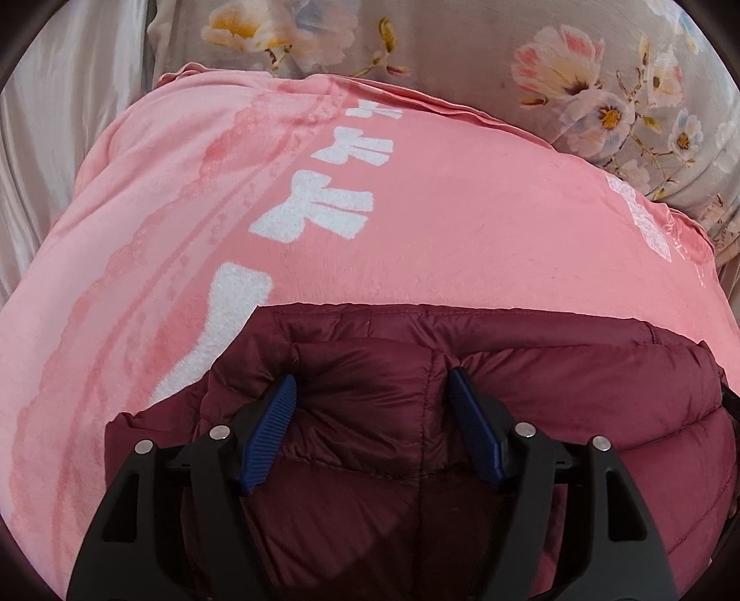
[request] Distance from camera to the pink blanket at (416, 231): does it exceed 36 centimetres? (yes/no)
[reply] no
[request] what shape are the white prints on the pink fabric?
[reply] mostly like ribbon bows
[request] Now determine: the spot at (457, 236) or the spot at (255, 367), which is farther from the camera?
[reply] the spot at (457, 236)
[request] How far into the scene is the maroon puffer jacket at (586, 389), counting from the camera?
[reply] 10.9 centimetres
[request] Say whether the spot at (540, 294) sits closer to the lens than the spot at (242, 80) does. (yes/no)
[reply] yes
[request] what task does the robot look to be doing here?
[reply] The gripper seems to be handling a piece of clothing, maybe folding or picking it up.
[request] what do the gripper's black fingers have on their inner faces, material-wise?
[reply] ribbed blue pads, probably rubber
